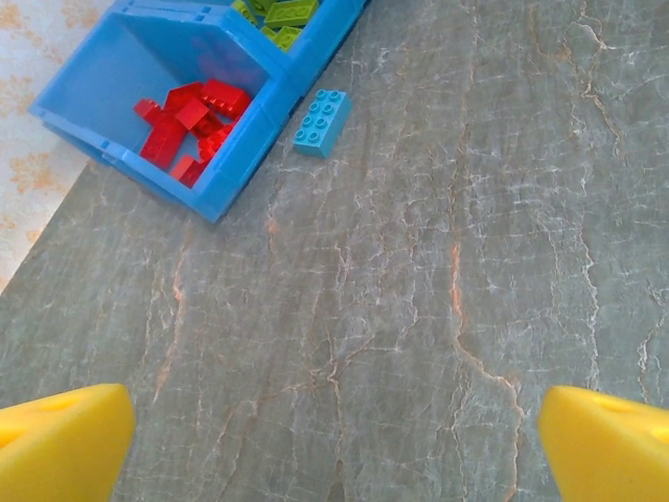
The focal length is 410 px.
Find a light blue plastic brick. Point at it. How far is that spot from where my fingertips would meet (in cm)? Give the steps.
Where the fingertips would meet: pixel (334, 404), depth ~ 9.4 cm
Light blue plastic brick: pixel (328, 112), depth ~ 38.3 cm
Forward = object depth - fingertip depth = 38.3 - 9.4 = 28.9 cm
Right of the fingertips ~ -0.2 cm
Down from the fingertips ~ -16.5 cm
Straight-line distance = sqrt(forward**2 + right**2 + down**2) = sqrt(28.9**2 + (-0.2)**2 + (-16.5)**2) = 33.3 cm
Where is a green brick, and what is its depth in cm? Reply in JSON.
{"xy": [279, 15], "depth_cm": 49.0}
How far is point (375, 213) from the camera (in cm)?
34.5
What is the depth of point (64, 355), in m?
0.42
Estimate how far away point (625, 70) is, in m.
0.31
